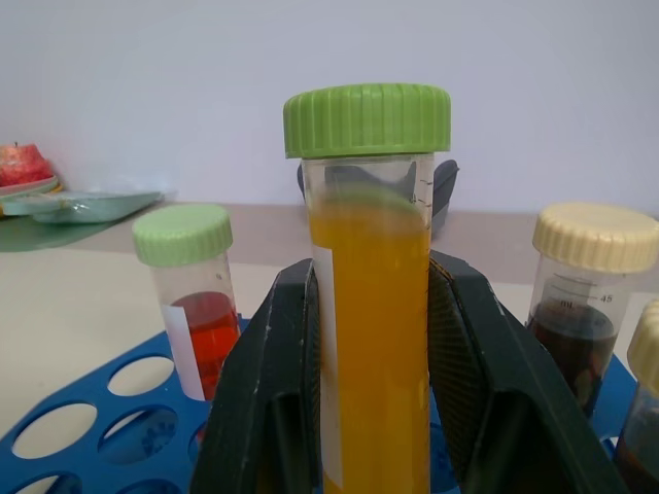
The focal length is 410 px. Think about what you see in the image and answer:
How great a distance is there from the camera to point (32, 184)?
0.57m

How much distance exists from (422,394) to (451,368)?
0.058 feet

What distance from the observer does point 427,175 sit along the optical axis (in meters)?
0.08

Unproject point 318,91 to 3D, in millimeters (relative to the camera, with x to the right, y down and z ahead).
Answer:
(-1, -27, 72)

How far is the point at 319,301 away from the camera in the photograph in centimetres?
8.4

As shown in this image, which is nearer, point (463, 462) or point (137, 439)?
point (463, 462)

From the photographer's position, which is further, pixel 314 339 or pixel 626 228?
pixel 626 228

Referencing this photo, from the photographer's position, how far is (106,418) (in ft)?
0.52

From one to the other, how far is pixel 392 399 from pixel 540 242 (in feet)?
0.33

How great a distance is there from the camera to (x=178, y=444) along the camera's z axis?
0.15 metres

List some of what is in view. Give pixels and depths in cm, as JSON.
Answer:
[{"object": "yellow tube", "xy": [373, 310], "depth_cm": 7.8}, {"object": "brown tube", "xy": [568, 298], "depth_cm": 14.6}]

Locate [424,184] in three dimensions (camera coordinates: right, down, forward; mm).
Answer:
(19, -11, 77)

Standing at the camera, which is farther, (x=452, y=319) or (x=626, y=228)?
(x=626, y=228)

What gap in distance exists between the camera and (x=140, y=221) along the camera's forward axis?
0.500 feet

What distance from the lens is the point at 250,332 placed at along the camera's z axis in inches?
2.66

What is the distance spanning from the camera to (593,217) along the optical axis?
14.3 cm

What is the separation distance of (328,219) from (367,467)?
0.05m
